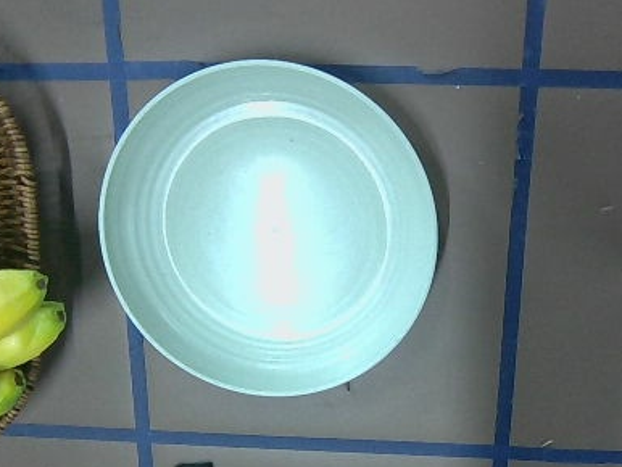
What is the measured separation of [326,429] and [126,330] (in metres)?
0.14

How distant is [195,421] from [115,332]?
0.257 feet

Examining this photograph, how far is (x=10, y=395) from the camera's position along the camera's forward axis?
0.45 metres

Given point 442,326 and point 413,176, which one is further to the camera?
point 442,326

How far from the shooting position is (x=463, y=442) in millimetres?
479

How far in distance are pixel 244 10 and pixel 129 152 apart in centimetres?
10.3

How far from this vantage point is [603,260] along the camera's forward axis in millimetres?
440

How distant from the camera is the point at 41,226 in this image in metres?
0.49

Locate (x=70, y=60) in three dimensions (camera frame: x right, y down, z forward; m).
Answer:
(-0.139, -0.100, 0.465)

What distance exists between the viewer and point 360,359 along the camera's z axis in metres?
0.45

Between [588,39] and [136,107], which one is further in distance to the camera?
[136,107]

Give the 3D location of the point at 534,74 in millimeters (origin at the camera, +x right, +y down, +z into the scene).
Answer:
(126, -90, 425)

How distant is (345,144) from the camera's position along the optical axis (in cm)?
44.0

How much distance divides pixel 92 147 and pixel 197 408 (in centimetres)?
17.8

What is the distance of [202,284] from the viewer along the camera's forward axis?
18.63 inches

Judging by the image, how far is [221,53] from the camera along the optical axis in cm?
45.0

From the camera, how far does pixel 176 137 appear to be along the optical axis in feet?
1.48

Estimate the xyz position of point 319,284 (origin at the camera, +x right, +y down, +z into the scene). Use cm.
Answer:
(0.6, 3.1, 46.2)

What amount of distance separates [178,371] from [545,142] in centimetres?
27.2

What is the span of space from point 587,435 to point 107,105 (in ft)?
1.19

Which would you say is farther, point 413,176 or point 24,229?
point 24,229
